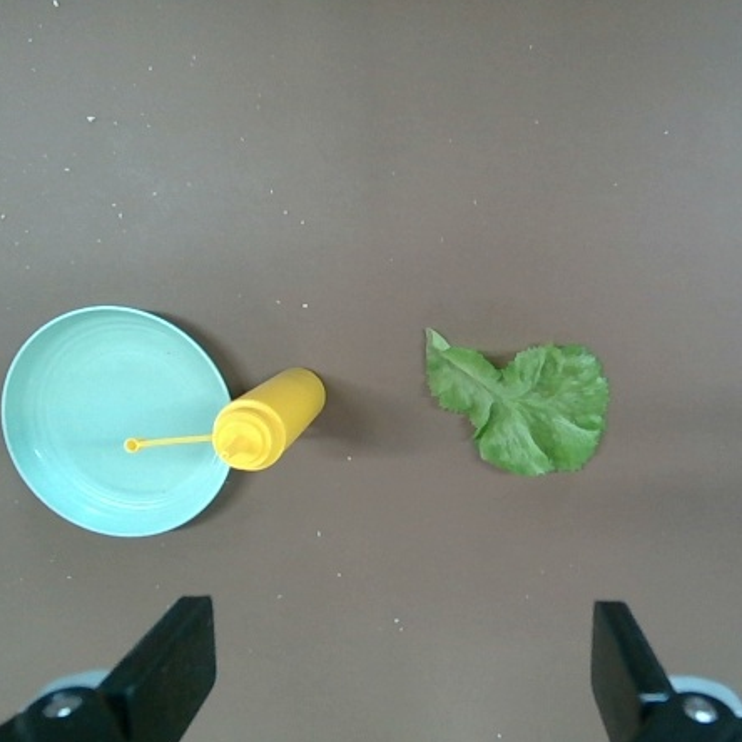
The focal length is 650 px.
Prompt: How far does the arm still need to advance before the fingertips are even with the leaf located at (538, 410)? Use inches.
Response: 15.0 in

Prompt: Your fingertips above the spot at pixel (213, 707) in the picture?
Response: Yes

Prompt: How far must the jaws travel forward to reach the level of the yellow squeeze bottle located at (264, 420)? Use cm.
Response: 24.3 cm

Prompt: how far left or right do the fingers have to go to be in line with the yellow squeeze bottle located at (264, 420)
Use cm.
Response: Left 10.4 cm

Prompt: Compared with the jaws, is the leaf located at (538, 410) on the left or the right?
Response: Right

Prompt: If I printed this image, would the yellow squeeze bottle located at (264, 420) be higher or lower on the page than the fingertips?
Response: Higher

